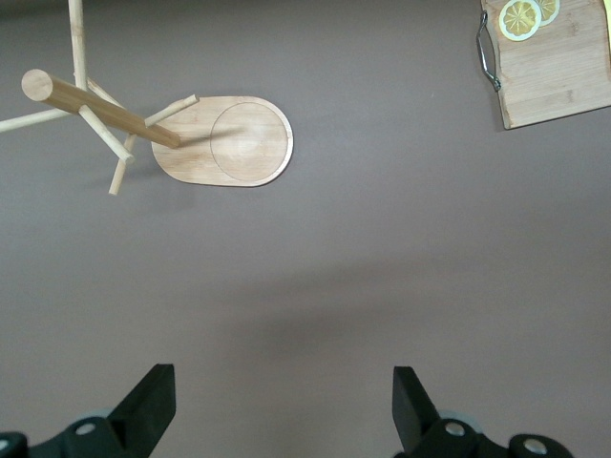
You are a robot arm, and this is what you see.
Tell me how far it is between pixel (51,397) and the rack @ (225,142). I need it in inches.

around 20.5 in

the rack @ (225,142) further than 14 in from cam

yep

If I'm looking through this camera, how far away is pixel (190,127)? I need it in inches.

around 22.2 in

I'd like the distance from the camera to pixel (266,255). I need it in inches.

around 23.3 in

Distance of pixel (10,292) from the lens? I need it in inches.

around 23.6 in

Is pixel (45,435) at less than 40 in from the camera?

yep

